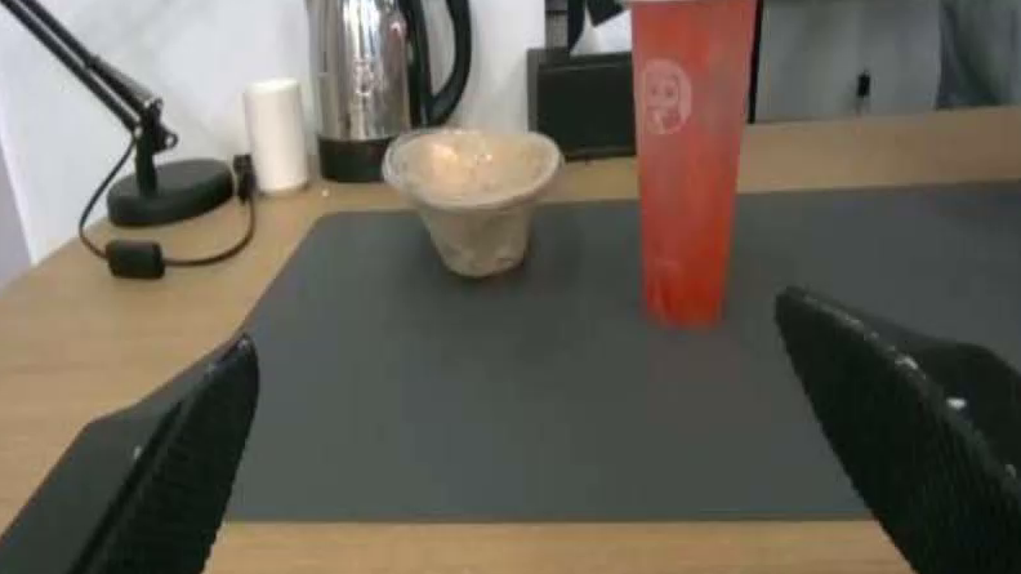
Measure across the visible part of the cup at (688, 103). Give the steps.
Actual size ≈ 6.9 cm
Edge pixels: (635, 97), (746, 111)
Size in the image = √((746 − 635)² + (111 − 97)²) = 112 px
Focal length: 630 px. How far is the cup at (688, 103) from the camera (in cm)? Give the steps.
Depth = focal length × actual size / size in the image = 630 × 6.9 / 112 = 38.8 cm
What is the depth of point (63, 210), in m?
1.015
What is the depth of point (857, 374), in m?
0.097
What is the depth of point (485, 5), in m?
0.872
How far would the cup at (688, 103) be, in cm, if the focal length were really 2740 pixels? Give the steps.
Depth = focal length × actual size / size in the image = 2740 × 6.9 / 112 = 168.8 cm
